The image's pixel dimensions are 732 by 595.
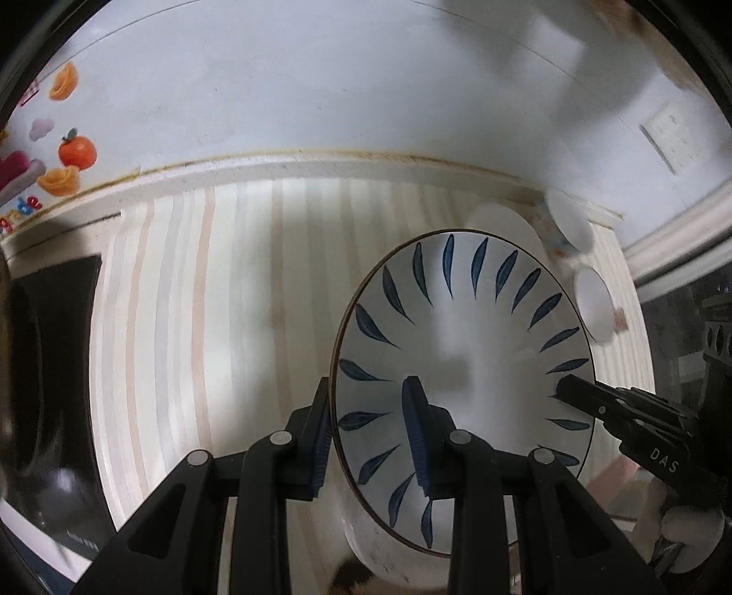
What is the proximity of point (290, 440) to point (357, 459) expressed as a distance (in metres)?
0.047

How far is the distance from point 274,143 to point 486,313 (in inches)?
10.29

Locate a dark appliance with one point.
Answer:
(46, 366)

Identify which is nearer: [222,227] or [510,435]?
[510,435]

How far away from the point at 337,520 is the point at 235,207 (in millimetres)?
340

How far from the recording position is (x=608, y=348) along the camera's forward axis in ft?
1.166

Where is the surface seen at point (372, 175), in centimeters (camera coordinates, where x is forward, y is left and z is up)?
(31.2, -0.5, 16.1)

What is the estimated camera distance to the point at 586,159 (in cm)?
28.6

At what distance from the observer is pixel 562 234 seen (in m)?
0.305

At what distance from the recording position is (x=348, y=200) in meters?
0.308

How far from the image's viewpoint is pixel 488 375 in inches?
6.48

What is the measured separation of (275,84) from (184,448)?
0.338 m

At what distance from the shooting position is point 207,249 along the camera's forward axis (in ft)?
0.839

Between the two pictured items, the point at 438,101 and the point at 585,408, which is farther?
the point at 438,101

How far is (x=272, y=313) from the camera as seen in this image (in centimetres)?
25.4

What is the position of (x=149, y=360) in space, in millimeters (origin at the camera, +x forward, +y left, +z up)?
(211, 214, -49)

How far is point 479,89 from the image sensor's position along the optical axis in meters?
0.199

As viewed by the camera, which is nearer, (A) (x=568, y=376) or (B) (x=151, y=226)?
(A) (x=568, y=376)
